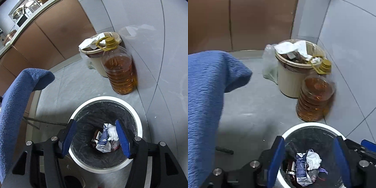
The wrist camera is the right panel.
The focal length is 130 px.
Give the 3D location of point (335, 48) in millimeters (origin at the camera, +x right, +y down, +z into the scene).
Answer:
(247, -228, 570)

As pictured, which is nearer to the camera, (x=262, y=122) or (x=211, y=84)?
(x=211, y=84)

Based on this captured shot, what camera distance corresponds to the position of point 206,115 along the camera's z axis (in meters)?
0.189

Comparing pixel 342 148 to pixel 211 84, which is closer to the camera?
pixel 342 148

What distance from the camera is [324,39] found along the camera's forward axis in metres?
0.684

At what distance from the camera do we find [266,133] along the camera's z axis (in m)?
0.648

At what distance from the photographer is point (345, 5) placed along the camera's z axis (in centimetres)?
44.1

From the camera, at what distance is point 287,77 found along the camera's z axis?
682mm

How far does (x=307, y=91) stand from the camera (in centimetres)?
56.0

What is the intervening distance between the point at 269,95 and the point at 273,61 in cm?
20.7

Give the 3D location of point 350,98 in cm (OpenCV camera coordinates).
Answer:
(26.6, 1.5, 46.3)

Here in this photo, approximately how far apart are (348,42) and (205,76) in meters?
0.507

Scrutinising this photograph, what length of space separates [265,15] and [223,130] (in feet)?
2.472

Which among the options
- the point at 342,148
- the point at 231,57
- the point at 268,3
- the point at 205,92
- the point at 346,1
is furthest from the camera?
the point at 268,3

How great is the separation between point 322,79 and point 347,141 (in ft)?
1.450

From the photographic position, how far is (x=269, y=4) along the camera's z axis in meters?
0.713

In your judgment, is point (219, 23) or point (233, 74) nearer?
point (233, 74)

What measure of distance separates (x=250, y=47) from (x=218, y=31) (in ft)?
0.958

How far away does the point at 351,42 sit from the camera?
0.432m

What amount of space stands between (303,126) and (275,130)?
0.987 feet

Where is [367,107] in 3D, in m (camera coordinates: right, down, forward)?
(0.281, 0.040, 0.362)

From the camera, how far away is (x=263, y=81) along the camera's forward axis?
0.888 metres

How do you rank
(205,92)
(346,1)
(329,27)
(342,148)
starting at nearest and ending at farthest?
(342,148) < (205,92) < (346,1) < (329,27)
